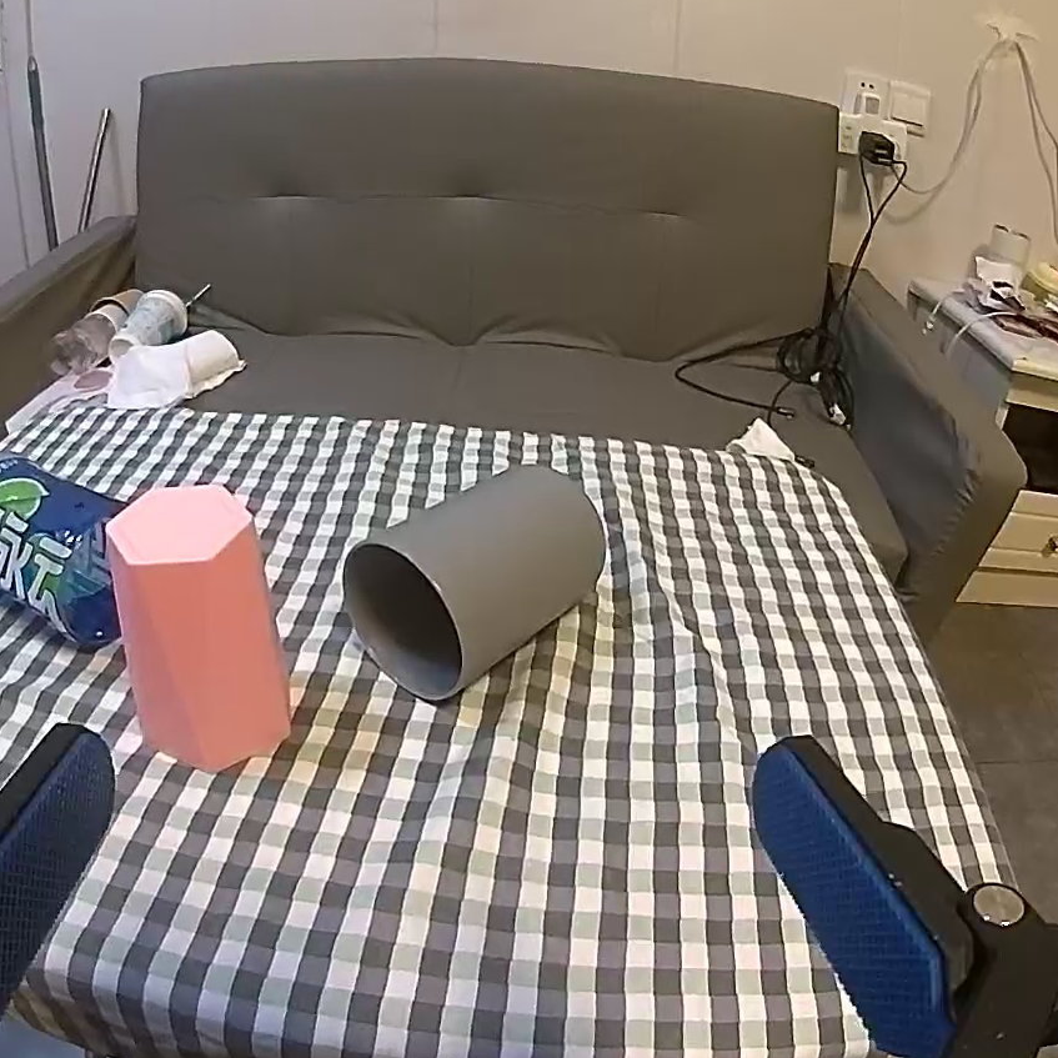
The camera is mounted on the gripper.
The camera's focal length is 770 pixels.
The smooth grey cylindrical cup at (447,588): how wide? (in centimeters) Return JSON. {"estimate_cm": 6.6}
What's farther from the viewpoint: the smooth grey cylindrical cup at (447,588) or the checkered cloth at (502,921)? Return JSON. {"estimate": "smooth grey cylindrical cup"}
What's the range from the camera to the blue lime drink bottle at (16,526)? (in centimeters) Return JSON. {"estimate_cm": 30.9}
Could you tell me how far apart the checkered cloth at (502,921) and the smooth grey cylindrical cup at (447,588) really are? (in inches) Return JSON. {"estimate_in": 4.7}
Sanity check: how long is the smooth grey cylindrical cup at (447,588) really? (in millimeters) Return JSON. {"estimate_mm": 119}
